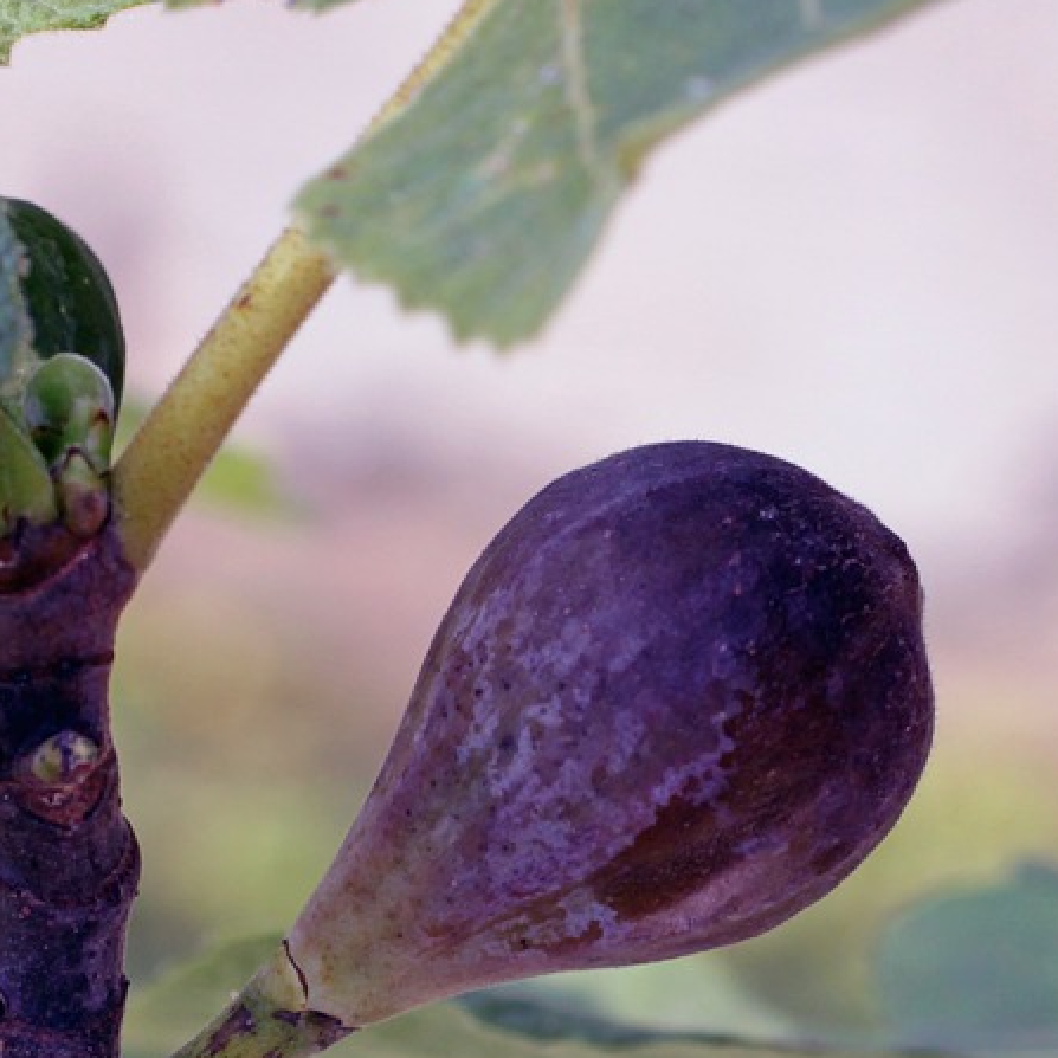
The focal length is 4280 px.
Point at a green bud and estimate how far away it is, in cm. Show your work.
Pixel: (65, 292)
Endpoints: (13, 197), (117, 391)
Span in the image = √((117 − 13)² + (391 − 197)²) = 220 px
Real span ≈ 1.6 cm
Depth = focal length × real span ÷ span in the image = 4280 × 1.6 ÷ 220 = 31.1 cm
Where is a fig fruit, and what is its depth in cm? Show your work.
Pixel: (633, 734)
Endpoints: (304, 1007), (886, 529)
Span in the image = √((886 − 304)² + (1007 − 529)²) = 753 px
Real span ≈ 5.3 cm
Depth = focal length × real span ÷ span in the image = 4280 × 5.3 ÷ 753 = 30.1 cm
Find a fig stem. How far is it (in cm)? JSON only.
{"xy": [259, 323], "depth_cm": 29.4}
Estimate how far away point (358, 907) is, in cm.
30.6
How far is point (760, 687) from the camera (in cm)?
29.7
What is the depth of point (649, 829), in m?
0.298
